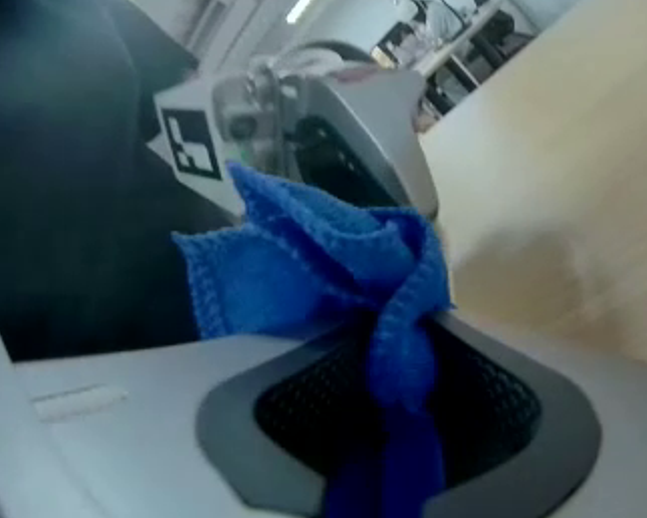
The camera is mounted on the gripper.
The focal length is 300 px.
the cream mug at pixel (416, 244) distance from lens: Not in this picture.
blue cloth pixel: (340, 257)
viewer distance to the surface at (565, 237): 14.8cm.
